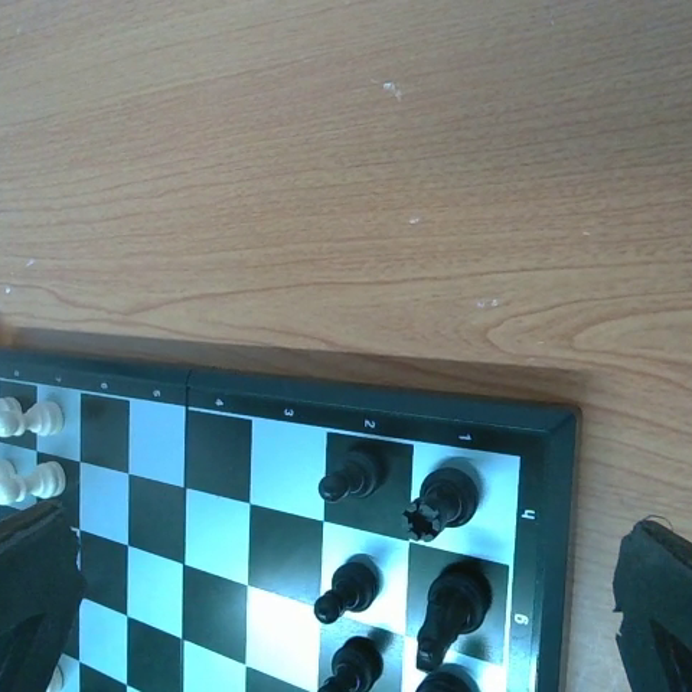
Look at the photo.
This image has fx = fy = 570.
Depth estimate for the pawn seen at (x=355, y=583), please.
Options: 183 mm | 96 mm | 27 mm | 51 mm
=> 183 mm
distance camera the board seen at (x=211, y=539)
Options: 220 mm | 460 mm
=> 220 mm
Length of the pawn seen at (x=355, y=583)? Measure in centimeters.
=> 2.3 cm.
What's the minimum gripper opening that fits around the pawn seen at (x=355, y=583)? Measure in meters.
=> 0.014 m.
